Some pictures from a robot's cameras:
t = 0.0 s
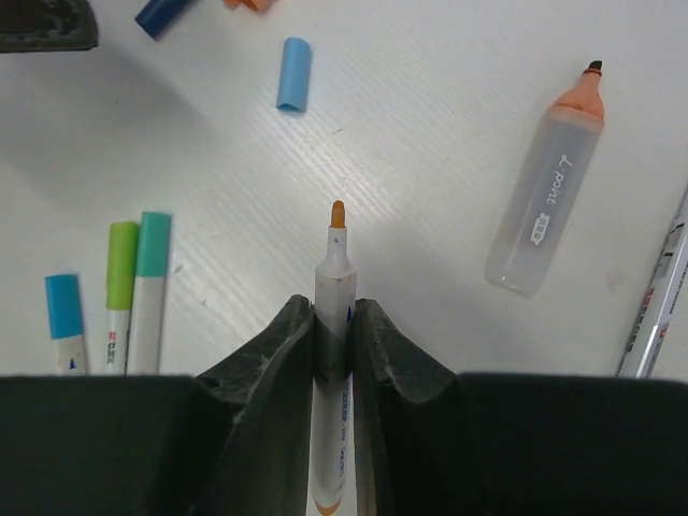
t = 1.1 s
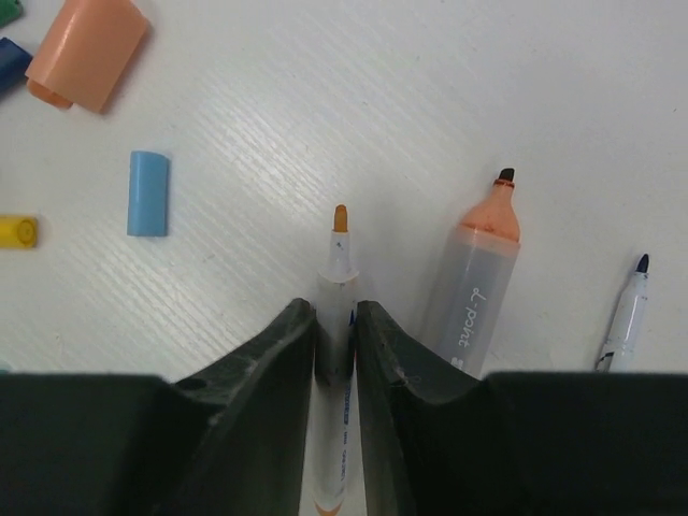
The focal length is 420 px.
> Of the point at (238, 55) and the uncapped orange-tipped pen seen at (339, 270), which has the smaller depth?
uncapped orange-tipped pen seen at (339, 270)
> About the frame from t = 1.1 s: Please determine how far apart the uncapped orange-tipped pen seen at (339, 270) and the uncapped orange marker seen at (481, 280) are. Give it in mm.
54
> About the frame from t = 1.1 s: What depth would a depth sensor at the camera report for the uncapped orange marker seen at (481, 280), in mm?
146
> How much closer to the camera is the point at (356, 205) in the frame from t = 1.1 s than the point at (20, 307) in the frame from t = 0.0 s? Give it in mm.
51
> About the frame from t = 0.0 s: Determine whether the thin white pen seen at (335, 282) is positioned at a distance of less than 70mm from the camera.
no
